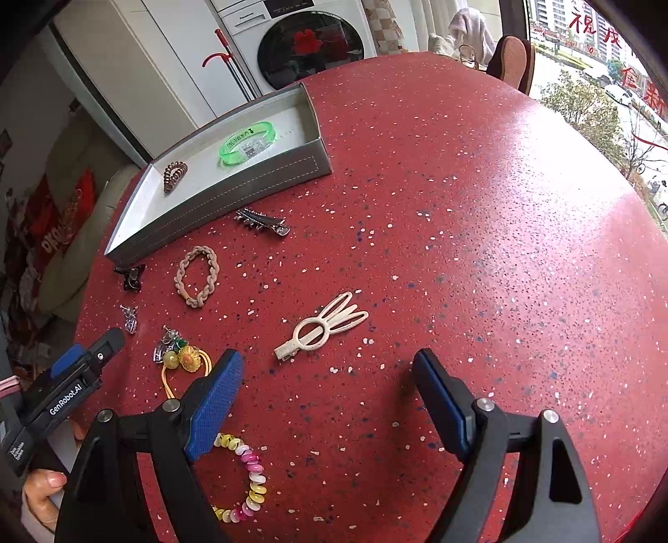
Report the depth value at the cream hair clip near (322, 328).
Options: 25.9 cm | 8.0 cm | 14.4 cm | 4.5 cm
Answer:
14.4 cm
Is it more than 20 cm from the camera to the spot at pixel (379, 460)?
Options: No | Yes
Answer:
No
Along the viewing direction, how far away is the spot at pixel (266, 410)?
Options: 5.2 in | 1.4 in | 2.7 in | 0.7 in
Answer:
5.2 in
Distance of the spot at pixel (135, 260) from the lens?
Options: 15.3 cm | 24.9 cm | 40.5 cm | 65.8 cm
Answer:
24.9 cm
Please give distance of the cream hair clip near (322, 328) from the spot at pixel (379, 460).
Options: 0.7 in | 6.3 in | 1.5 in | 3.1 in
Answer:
3.1 in
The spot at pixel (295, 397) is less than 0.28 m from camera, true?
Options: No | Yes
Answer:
Yes
